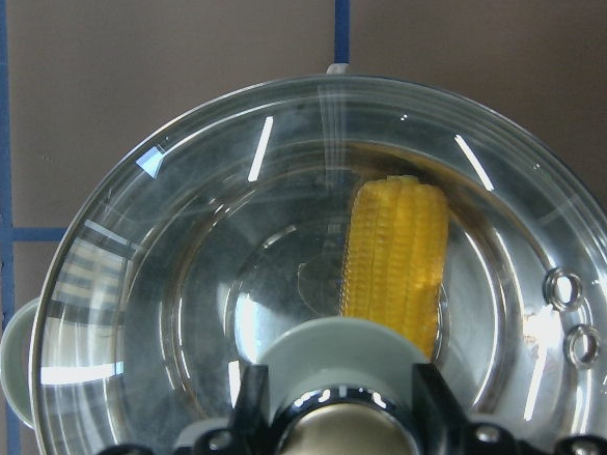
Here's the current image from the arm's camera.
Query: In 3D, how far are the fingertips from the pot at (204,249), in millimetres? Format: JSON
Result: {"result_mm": 117}
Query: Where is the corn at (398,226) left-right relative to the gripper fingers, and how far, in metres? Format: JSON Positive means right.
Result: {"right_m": 0.034}
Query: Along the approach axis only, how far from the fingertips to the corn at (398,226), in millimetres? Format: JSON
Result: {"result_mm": 75}
